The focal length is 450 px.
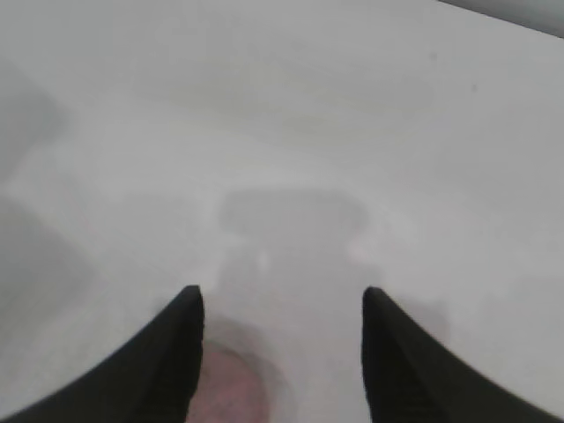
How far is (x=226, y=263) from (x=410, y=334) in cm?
19.7

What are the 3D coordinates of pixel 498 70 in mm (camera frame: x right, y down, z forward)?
(137, -85, 294)

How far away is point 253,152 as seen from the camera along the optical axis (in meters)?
0.291

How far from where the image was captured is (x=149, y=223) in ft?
0.941

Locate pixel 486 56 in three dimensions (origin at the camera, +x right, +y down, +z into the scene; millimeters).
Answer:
(130, -94, 295)

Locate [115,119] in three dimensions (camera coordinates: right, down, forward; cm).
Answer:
(-11.1, -5.4, 29.7)

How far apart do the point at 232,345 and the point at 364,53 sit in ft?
0.671

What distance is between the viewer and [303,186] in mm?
287

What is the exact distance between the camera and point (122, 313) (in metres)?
0.279

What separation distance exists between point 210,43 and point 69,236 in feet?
0.508

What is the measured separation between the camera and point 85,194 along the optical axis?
0.291 m

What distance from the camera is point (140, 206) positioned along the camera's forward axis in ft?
0.946

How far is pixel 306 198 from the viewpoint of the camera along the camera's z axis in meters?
0.286

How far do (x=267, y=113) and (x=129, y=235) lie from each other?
117 millimetres

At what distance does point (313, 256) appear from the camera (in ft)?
0.920

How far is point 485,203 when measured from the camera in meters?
0.282

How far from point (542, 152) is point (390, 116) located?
0.096 meters
